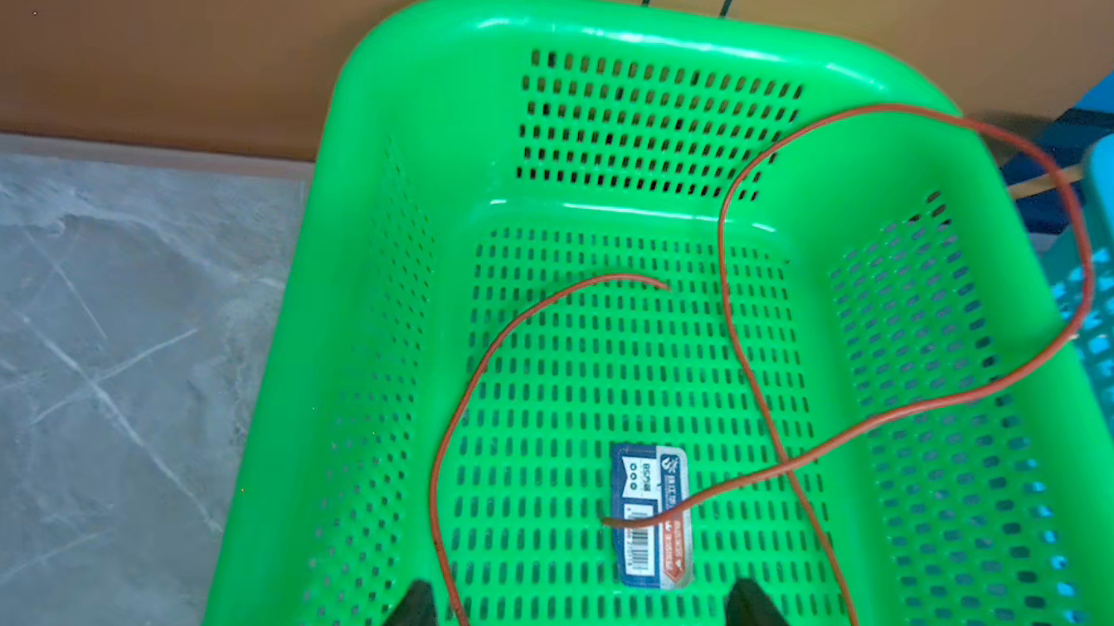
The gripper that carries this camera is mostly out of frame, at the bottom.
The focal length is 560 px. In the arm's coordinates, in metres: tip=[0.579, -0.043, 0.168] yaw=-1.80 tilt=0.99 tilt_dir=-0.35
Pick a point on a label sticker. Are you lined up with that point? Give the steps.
Label sticker: at (649, 504)
Going straight down, the gripper lands at: (526, 623)
Offset right in the picture ≈ 0.051 m
Offset up in the picture ≈ 0.043 m
Picture right, in the arm's axes = (cos(yaw), sin(yaw)) = (cos(-1.80), sin(-1.80)) = (-0.227, -0.974)
Picture up, in the arm's axes = (-sin(yaw), cos(yaw)) = (0.974, -0.227)
Move = offset right × picture right + offset up × picture up = 0.051 × (-0.227, -0.974) + 0.043 × (0.974, -0.227) = (0.030, -0.059) m
Goal = tip + move = (0.579, -0.043) + (0.030, -0.059) = (0.609, -0.102) m
Length of the move = √(0.030² + (-0.059)²) = 0.066 m
Lined up (within 0.02 m)? 0.066 ≥ 0.02, so no
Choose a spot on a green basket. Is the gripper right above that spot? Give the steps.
Green basket: at (585, 13)
Going straight down, the gripper lands at: (526, 623)
Offset right in the picture ≈ 0.007 m
Offset up in the picture ≈ 0.209 m
Picture right, in the arm's axes = (cos(yaw), sin(yaw)) = (cos(-1.80), sin(-1.80)) = (-0.227, -0.974)
Picture up, in the arm's axes = (-sin(yaw), cos(yaw)) = (0.974, -0.227)
Move = offset right × picture right + offset up × picture up = 0.007 × (-0.227, -0.974) + 0.209 × (0.974, -0.227) = (0.202, -0.054) m
Goal = tip + move = (0.579, -0.043) + (0.202, -0.054) = (0.781, -0.097) m
Length of the move = √(0.202² + (-0.054)²) = 0.209 m
Lined up (within 0.02 m)? 0.209 ≥ 0.02, so no
